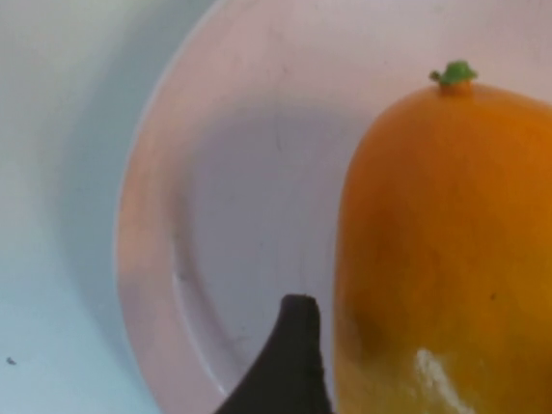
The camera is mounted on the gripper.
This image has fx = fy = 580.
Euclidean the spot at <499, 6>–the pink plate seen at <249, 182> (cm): 7.5
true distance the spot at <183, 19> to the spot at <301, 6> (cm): 3.2
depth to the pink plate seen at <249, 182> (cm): 16.2
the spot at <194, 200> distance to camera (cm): 16.3
